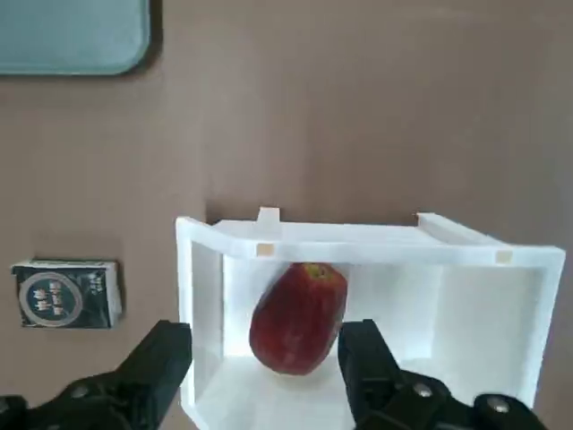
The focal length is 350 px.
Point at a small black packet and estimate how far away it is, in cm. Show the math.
Pixel: (63, 294)
Endpoints: (66, 328), (67, 260)
Apparent size = sqrt((67 - 66)**2 + (328 - 260)**2) = 68 px
True size ~ 5.6 cm
Depth = focal length * true size / apparent size = 350 * 5.6 / 68 = 28.8 cm
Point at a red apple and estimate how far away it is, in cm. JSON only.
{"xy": [299, 316], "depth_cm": 24.8}
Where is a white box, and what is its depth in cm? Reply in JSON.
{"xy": [358, 235], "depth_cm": 26.1}
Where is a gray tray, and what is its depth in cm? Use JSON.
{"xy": [72, 36], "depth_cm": 26.4}
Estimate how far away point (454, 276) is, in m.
0.293
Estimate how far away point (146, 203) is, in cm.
29.1
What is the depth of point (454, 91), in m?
0.281
